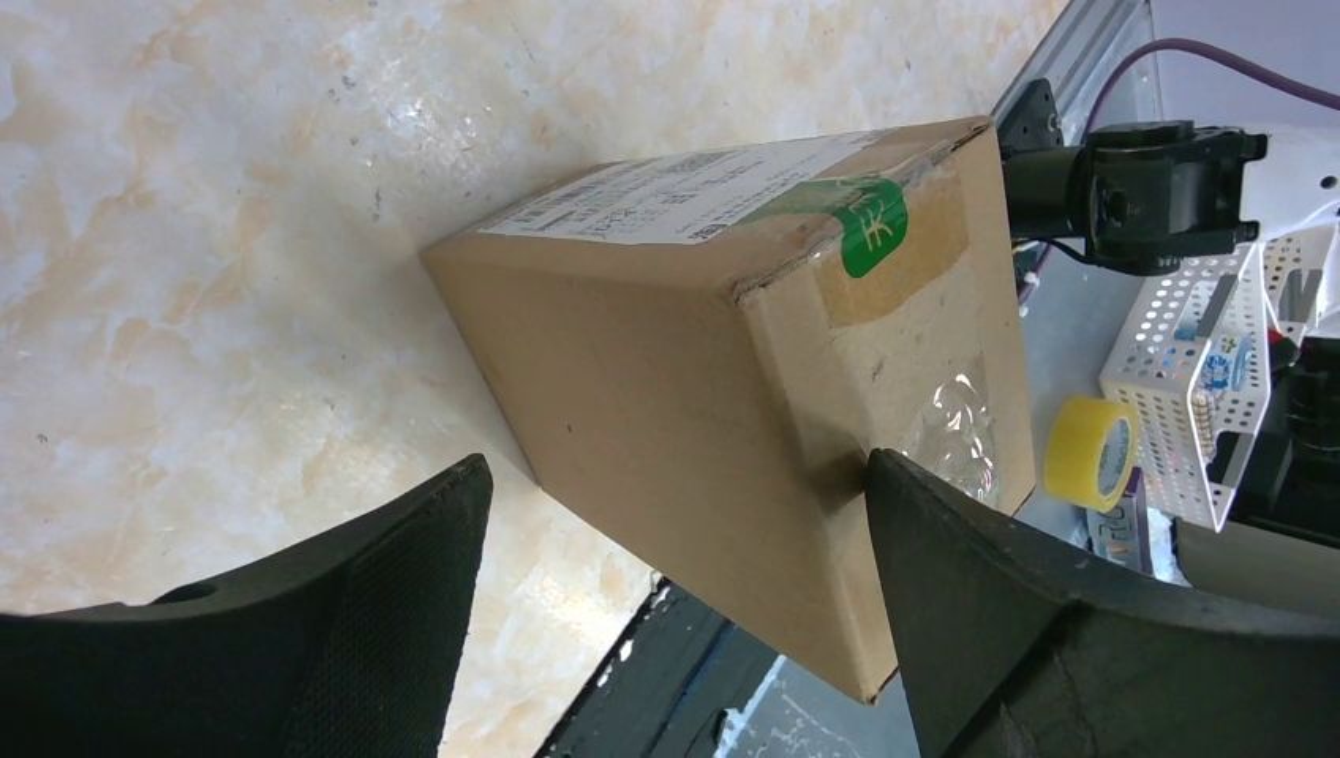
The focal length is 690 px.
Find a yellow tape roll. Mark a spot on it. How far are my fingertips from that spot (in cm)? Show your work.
Where the fingertips would meet: at (681, 468), depth: about 14.9 cm
Yellow tape roll: at (1091, 450), depth: about 62.3 cm
Ahead = object depth - fingertip depth = 62.3 - 14.9 = 47.4 cm
Right of the fingertips: about 37.7 cm
Down from the fingertips: about 4.7 cm
Straight-line distance = sqrt(ahead^2 + right^2 + down^2) = sqrt(47.4^2 + 37.7^2 + 4.7^2) = 60.7 cm
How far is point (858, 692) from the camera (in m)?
0.169
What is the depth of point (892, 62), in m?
0.415
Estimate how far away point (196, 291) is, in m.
0.215
